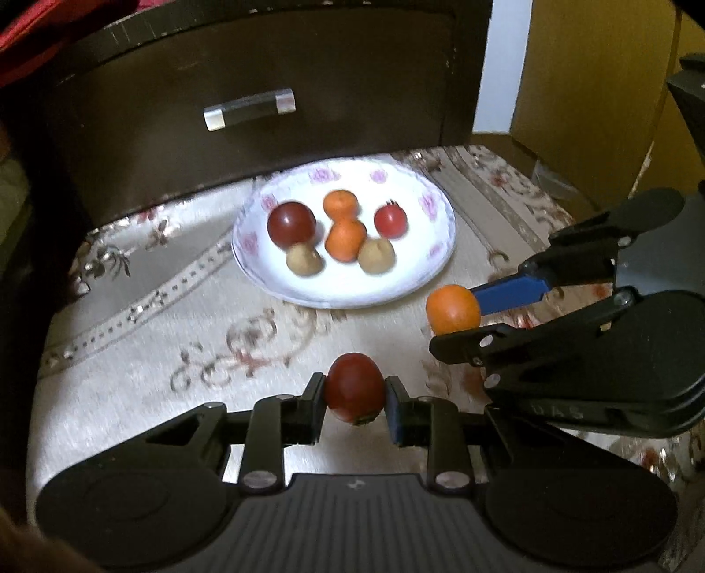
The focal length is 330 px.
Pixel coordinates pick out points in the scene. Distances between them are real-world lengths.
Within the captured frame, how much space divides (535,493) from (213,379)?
20.7 cm

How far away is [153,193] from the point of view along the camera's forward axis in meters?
0.308

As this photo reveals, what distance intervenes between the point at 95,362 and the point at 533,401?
0.298 m

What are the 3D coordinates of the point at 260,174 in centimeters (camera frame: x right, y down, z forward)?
(-10.8, -14.9, 34.4)

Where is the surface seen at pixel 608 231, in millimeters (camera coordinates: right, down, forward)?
(124, -36, 122)

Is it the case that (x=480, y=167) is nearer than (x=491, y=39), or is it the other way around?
(x=480, y=167)

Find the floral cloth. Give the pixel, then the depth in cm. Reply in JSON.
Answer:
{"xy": [146, 361], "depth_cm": 21.3}

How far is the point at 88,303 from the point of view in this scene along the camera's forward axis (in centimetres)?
24.5

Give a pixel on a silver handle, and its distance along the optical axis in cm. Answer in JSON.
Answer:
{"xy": [248, 109], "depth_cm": 26.3}

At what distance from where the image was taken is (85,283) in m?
0.260

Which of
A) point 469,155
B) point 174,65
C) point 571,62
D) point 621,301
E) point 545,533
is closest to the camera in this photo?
point 545,533

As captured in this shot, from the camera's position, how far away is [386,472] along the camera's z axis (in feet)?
0.563

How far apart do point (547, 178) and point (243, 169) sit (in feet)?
2.607

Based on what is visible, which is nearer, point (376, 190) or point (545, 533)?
point (545, 533)

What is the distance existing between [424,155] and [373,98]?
0.097m

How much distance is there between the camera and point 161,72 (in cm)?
21.0

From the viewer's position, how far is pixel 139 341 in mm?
223

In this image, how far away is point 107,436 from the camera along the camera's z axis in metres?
0.172

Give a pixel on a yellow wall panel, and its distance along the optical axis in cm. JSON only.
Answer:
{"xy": [586, 74], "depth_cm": 47.5}

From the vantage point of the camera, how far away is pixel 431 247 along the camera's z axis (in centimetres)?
25.2

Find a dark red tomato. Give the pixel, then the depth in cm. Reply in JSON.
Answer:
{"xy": [354, 387], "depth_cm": 14.5}
